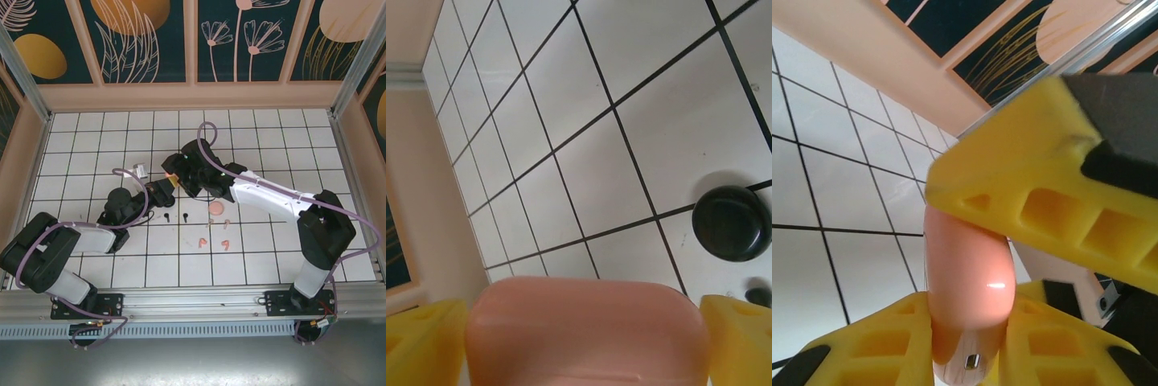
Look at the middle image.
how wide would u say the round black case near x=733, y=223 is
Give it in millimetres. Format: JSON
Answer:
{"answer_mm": 49}
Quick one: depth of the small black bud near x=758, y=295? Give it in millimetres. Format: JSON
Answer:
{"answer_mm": 204}
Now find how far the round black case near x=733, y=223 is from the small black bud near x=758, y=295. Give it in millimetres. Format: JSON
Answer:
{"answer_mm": 54}
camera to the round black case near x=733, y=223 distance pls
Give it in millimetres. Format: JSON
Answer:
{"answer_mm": 194}
